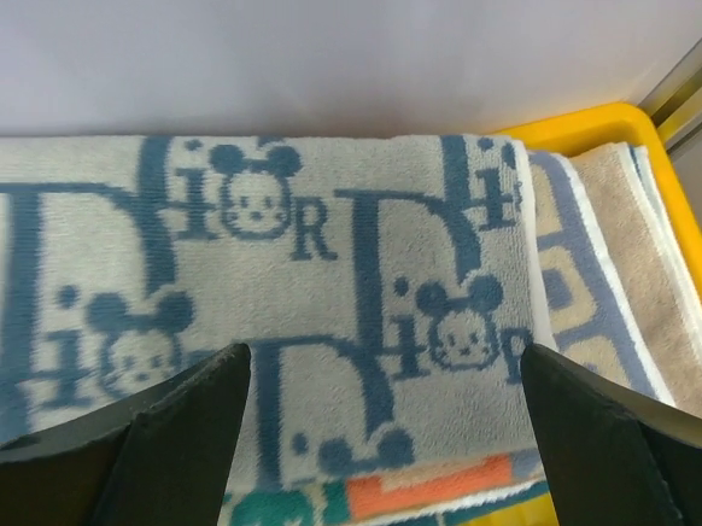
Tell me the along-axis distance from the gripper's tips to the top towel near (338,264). The axial distance from the jaws to the top towel near (338,264) is 1.9 in.
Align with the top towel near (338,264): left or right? For alignment with the top towel near (338,264), the direction of travel is left.
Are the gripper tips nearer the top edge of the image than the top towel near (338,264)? No.
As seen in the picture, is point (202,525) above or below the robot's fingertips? Point (202,525) appears below the robot's fingertips in the picture.
